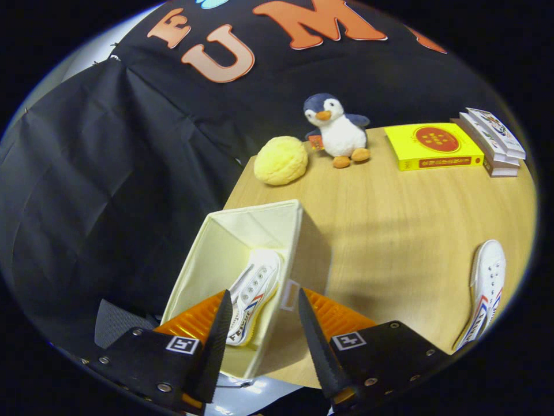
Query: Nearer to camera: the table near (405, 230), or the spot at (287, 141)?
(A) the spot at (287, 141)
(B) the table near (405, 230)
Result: B
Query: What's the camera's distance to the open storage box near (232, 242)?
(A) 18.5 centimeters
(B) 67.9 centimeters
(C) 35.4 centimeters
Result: C
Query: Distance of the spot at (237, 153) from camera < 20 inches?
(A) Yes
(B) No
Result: B
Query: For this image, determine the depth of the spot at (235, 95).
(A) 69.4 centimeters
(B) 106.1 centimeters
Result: A
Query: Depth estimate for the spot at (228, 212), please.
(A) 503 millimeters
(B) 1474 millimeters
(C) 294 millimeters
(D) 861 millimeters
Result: C
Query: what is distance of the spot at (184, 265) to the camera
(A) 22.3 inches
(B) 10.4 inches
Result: B
